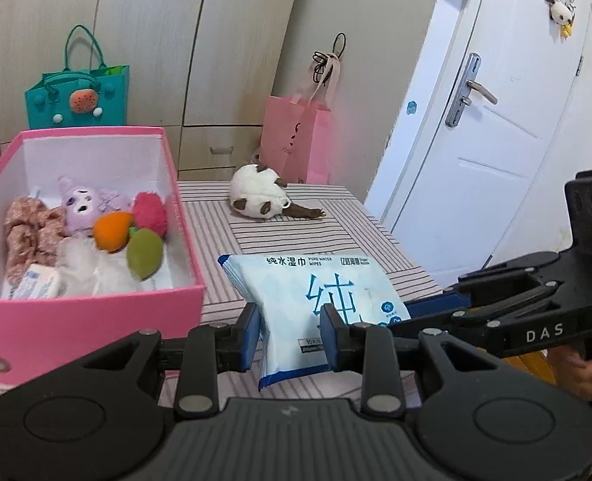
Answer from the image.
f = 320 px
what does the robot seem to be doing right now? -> It seems to be picking up or handling the pack of wipes with its gripper.
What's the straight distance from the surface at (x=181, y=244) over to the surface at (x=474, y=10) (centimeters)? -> 84.3 cm
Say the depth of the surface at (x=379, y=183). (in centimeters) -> 80.9 cm
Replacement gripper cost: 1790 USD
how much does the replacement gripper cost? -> 1790 USD
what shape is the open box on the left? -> It's rectangular.
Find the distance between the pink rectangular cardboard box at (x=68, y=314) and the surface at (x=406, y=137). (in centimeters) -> 78.4 cm
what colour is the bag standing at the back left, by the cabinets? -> teal green
